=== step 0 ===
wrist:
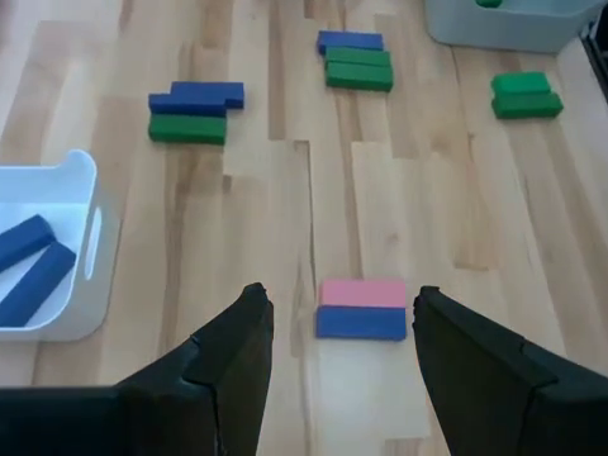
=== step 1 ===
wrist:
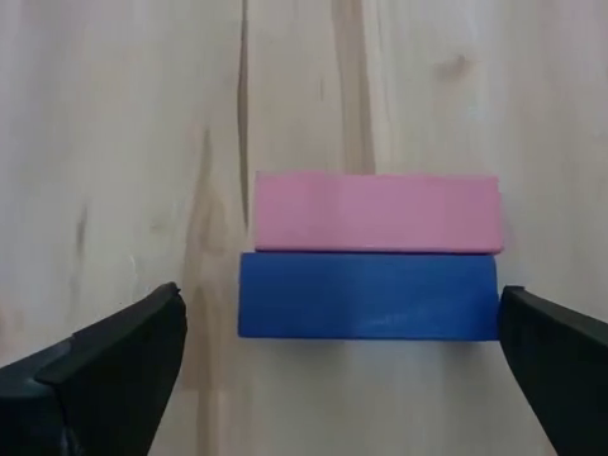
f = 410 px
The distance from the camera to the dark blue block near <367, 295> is 11.7 cm.
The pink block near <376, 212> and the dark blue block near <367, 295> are 2.5 cm apart.
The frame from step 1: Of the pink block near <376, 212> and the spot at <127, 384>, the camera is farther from the pink block near <376, 212>.
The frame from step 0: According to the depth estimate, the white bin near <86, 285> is 29.7 cm from the camera.
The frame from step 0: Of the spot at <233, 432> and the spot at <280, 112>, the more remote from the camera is the spot at <280, 112>.
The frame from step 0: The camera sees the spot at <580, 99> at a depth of 48.5 cm.
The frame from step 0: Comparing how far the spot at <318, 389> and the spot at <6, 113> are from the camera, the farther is the spot at <6, 113>.
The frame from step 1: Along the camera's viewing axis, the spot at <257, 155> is 14.2 cm out.
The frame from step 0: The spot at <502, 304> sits 37.1 cm from the camera.
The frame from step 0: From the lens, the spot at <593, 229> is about 41.1 cm away.
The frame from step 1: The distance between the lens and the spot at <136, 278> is 13.3 cm.
